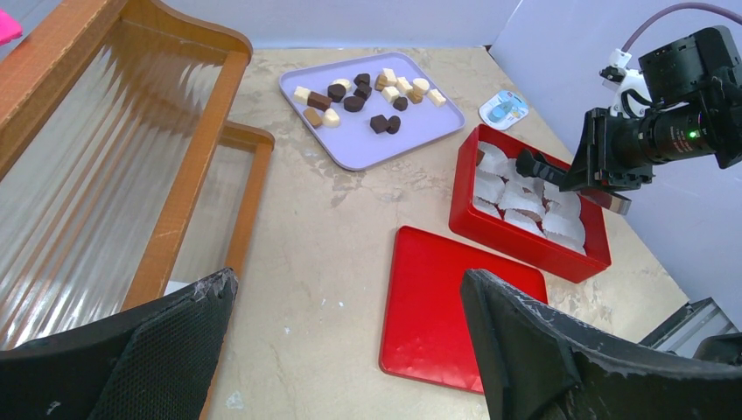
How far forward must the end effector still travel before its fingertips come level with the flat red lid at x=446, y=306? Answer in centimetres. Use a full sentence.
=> The axial distance from the jaws to the flat red lid at x=446, y=306 is 16.4 cm.
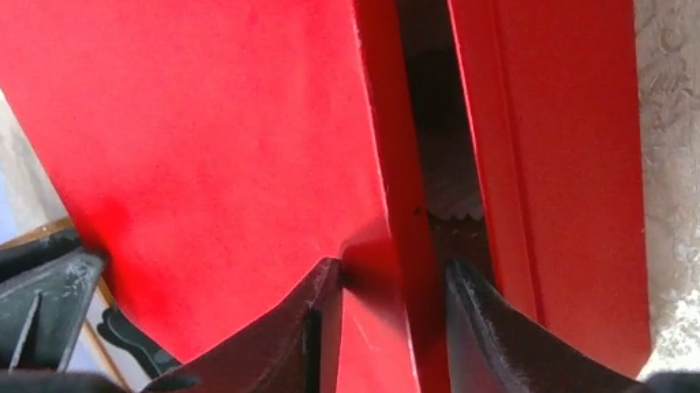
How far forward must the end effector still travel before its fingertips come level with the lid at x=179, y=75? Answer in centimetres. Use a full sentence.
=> The axial distance from the jaws to the lid at x=179, y=75 is 4.3 cm.
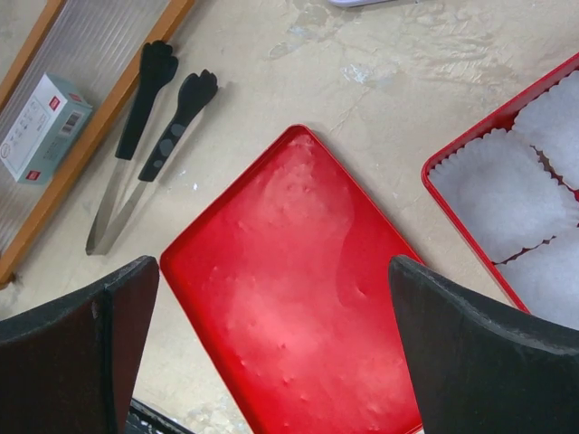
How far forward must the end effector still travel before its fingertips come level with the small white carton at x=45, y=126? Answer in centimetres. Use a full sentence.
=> The axial distance from the jaws to the small white carton at x=45, y=126 is 25.5 cm.
